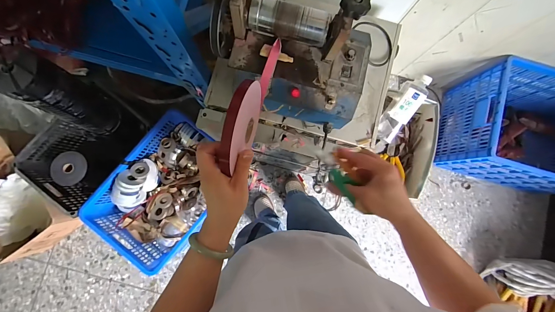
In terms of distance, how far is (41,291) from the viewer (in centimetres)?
130.7

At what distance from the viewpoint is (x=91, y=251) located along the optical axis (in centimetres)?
133.0

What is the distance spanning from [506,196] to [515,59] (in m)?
0.863

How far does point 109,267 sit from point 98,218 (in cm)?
35.8

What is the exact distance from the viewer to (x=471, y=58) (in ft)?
3.945

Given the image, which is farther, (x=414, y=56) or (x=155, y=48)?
(x=414, y=56)

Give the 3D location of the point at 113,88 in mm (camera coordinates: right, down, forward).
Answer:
(-736, -302, 1140)

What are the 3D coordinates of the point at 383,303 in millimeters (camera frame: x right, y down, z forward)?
(102, 142, 245)

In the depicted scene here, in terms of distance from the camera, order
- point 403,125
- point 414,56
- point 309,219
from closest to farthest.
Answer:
point 309,219
point 403,125
point 414,56

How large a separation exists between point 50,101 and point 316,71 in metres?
0.882

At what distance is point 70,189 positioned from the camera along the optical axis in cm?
119.1

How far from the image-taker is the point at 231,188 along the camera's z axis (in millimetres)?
354

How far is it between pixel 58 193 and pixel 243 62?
1206 millimetres

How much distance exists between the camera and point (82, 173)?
3.668 feet

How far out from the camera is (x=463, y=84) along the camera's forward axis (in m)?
1.359

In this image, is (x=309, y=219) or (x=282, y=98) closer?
(x=282, y=98)

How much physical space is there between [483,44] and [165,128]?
142.2 centimetres

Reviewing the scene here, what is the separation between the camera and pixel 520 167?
3.761ft

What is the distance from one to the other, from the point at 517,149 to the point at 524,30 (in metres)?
0.775

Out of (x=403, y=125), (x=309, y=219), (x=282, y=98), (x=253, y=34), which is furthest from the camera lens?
(x=403, y=125)

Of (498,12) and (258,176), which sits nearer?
(498,12)

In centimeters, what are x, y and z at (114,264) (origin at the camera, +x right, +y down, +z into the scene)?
(-84.4, 56.1, 132.0)

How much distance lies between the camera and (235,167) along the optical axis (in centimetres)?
35.9
